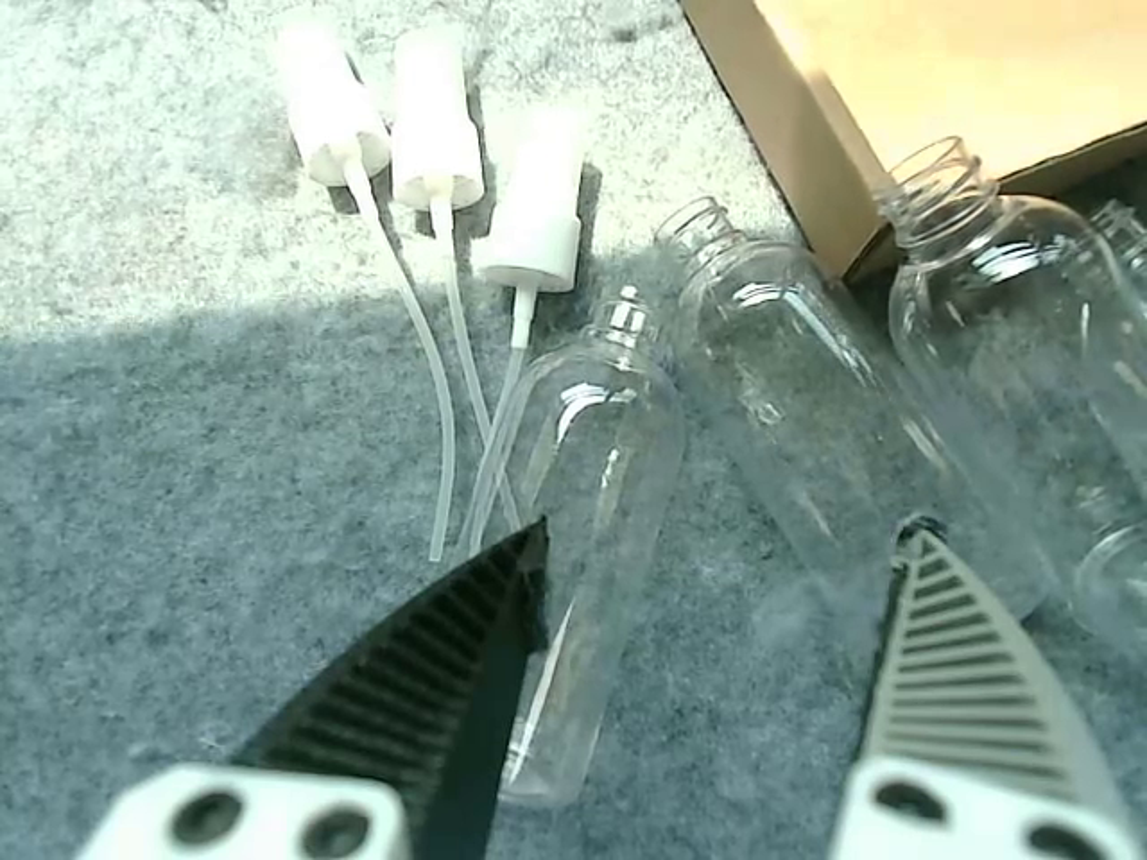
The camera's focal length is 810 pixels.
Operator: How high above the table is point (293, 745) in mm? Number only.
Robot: 117
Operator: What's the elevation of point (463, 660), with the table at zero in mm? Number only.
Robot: 100
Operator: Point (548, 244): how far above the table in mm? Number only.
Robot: 17
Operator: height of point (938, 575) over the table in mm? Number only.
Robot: 86
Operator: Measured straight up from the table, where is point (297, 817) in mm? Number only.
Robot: 128
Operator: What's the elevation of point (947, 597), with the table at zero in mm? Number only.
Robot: 91
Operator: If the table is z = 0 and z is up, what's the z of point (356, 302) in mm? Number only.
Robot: 0
